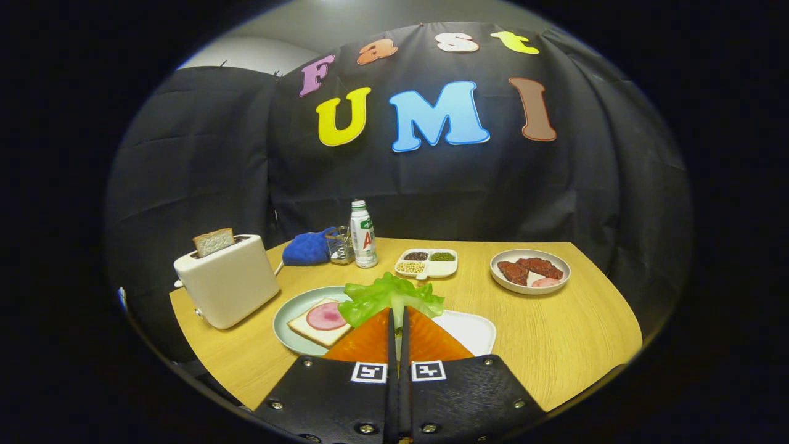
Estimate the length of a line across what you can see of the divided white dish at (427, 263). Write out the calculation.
Real span ≈ 16.8 cm
Edge pixels: (396, 263), (458, 263)
Span in pixels = 458 - 396 = 62 px
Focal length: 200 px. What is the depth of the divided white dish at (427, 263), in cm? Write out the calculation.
Depth = focal length · real span / span in pixels = 200 · 16.8 / 62 = 54.2 cm
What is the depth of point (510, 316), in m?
0.295
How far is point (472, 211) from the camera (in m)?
0.667
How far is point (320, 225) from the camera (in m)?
0.956
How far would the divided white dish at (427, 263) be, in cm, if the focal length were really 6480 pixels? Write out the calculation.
Depth = focal length · real span / span in pixels = 6480 · 16.8 / 62 = 1755.9 cm
